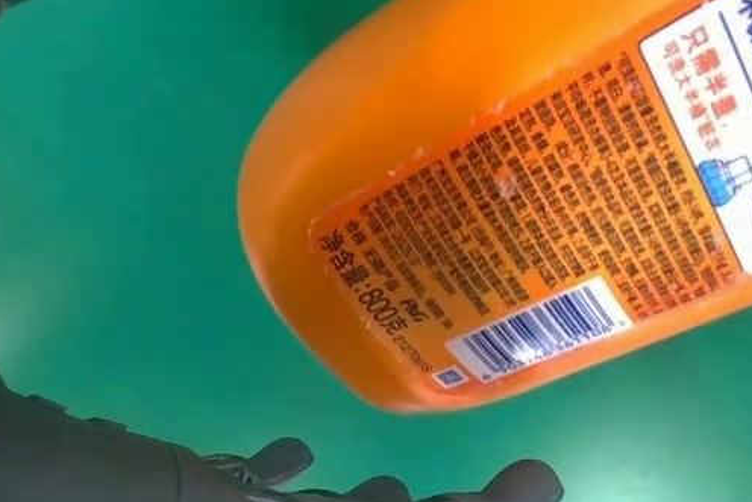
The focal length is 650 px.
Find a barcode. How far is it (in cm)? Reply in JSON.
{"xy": [578, 317], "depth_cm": 12.6}
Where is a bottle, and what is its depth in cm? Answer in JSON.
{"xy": [590, 150], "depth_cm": 10.4}
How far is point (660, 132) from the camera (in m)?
0.100
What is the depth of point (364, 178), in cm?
11.6
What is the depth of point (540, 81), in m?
0.099
